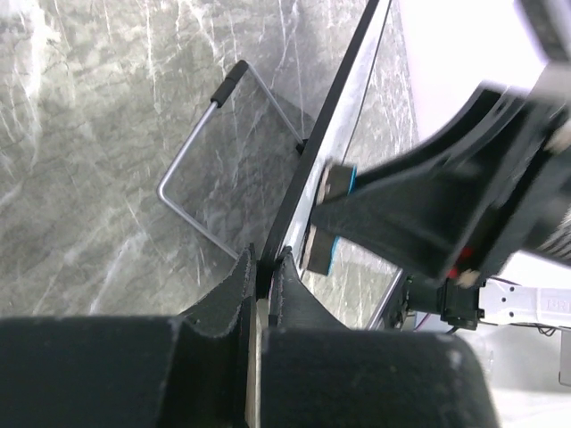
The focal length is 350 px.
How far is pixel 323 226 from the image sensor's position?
0.20 metres

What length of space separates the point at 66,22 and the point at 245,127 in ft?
0.50

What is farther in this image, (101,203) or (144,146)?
(144,146)

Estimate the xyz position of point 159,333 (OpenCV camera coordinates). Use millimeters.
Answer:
(-12, 11, 34)

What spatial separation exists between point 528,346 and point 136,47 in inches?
48.41

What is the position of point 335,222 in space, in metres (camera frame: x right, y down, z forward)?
(0.028, 0.003, 0.194)

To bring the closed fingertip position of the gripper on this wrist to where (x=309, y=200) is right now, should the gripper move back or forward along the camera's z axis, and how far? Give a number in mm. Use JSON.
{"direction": "forward", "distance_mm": 24}

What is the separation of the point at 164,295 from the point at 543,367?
1178 millimetres

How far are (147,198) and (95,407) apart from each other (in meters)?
0.23

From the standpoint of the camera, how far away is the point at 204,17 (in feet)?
0.91

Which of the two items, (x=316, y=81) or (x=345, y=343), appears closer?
(x=345, y=343)

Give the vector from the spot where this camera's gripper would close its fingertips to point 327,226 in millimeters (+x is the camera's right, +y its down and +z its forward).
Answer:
(30, -12, 47)

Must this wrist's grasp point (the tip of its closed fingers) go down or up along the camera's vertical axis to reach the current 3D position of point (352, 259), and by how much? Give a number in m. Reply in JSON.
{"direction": "down", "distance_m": 0.043}

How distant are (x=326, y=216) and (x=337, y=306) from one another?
0.951 feet

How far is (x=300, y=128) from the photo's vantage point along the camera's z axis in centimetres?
38.4

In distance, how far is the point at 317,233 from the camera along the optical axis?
0.653ft

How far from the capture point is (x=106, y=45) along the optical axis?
0.708ft

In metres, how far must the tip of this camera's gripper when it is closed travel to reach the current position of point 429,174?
0.09

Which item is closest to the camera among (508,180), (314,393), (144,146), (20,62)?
(314,393)

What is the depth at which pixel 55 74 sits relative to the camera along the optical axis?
0.19 meters

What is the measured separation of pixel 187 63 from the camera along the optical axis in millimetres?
265

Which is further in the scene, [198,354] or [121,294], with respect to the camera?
[121,294]

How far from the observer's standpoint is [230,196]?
302 millimetres

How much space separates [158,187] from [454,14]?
65.6cm

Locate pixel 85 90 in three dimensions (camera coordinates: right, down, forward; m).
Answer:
(-0.119, -0.075, 0.206)

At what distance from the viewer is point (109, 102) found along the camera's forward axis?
0.22 m

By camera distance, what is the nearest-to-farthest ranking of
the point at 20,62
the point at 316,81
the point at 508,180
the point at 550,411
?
the point at 508,180
the point at 20,62
the point at 316,81
the point at 550,411
